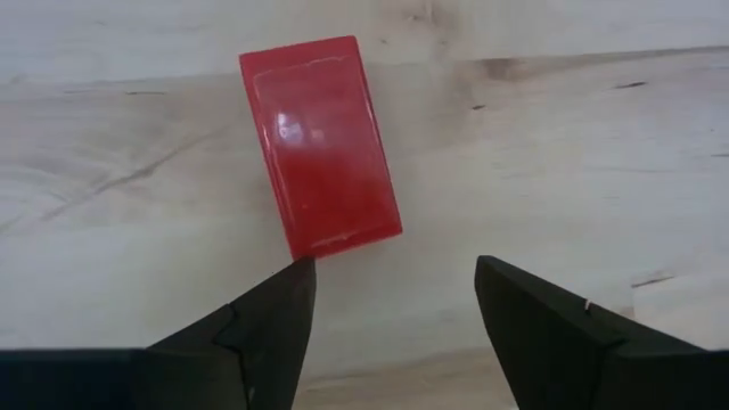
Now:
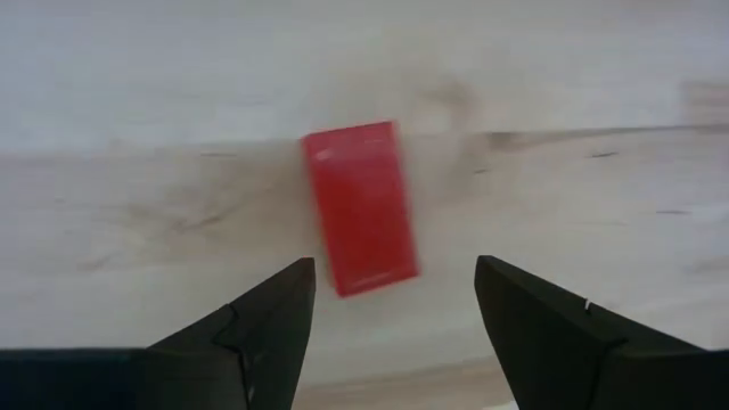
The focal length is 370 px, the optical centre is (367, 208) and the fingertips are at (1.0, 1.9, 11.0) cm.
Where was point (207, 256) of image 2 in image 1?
[140, 218]
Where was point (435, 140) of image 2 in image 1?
[415, 70]
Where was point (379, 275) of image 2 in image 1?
[351, 234]
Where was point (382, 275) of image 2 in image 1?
[354, 234]
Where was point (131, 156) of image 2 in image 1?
[36, 97]
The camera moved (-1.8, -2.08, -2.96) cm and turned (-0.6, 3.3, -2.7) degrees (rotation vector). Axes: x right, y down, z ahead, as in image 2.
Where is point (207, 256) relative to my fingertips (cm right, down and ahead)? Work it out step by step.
In image 1: (140, 218)
Lens distortion: small
Without the rotation = (140, 218) rotated by (0.6, -3.3, 2.7) degrees = (109, 203)
Parallax in x = 109 - 207 = -98 px
Pixels from centre = 109 - 367 = -258 px
Depth = (focal length × move right - pixels from centre × move ahead) / parallax = (370 × (-1.8) - (-258) × (-2.96)) / (-98) = (-666 - 763.68) / (-98) = -1429.68 / (-98) = 14.6 cm
Right of the camera = (x - centre x) × depth / focal length = (207 - 367) × 14.6 / 370 = -6.3 cm
Down from the camera = (y - centre y) × depth / focal length = (256 - 208) × 14.6 / 370 = 1.9 cm
From the fingertips = (right, down, depth) - fingertips = (-6.3, 1.9, 14.6) - (1.0, 1.9, 11.0) = (-7.3, 0.0, 3.6) cm
Between the fingers? no
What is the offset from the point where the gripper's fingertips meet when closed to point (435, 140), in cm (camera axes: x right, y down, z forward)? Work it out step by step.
In image 1: (415, 70)
Lens distortion: small
Without the rotation = (415, 70) rotated by (0.6, -3.3, 2.7) degrees = (400, 68)
Parallax in y = 68 - 140 = -72 px
Pixels from centre = 68 - 208 = -140 px
Depth = (focal length × move down - pixels from centre × move ahead) / parallax = (370 × (-2.08) - (-140) × (-2.96)) / (-72) = (-769.6 - 414.4) / (-72) = -1184 / (-72) = 16.4 cm
Right of the camera = (x - centre x) × depth / focal length = (435 - 367) × 16.4 / 370 = 3.0 cm
Down from the camera = (y - centre y) × depth / focal length = (140 - 208) × 16.4 / 370 = -3.0 cm
From the fingertips = (right, down, depth) - fingertips = (3.0, -3.0, 16.4) - (1.0, 1.9, 11.0) = (2.0, -4.9, 5.4) cm
Between the fingers? no
